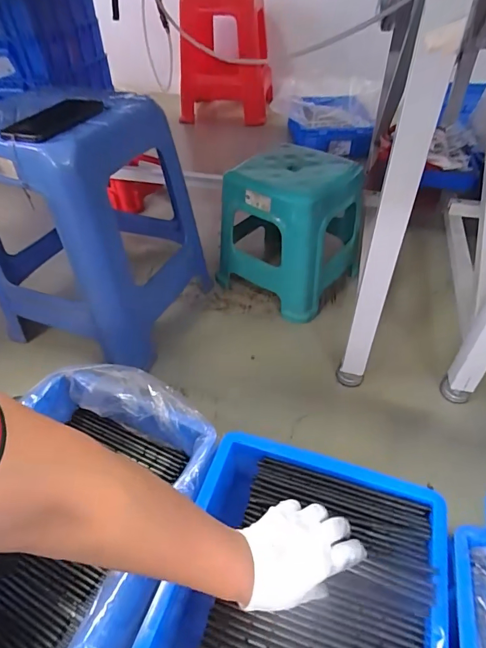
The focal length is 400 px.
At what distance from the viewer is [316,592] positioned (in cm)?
43.6

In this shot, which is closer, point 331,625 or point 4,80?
point 331,625

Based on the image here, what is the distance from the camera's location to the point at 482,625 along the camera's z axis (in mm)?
423

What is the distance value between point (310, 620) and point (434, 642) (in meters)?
0.131

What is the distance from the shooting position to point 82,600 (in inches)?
20.76

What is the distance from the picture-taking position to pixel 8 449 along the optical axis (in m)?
0.230

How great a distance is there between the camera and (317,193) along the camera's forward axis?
0.773 m

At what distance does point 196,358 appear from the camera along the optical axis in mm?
849

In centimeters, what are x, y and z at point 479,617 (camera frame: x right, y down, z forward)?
(25.8, 32.0, 42.9)

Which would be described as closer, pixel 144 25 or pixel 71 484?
pixel 71 484

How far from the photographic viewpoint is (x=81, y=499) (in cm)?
25.5

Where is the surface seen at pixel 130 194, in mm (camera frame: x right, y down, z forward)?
(-350, -406, 1268)

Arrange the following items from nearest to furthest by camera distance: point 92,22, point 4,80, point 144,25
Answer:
point 4,80, point 92,22, point 144,25

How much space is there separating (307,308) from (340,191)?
0.816 ft

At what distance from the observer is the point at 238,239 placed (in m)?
1.024

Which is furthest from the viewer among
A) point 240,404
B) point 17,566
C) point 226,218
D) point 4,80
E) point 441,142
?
point 4,80

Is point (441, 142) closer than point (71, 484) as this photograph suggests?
No

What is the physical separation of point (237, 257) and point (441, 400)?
1.723 feet

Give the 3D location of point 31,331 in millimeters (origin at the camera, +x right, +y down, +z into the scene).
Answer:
(-462, 16, 887)

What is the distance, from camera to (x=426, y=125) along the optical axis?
17.68 inches

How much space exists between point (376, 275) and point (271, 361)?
30.4 centimetres

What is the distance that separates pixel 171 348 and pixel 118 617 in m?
0.491

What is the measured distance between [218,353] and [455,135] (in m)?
0.899
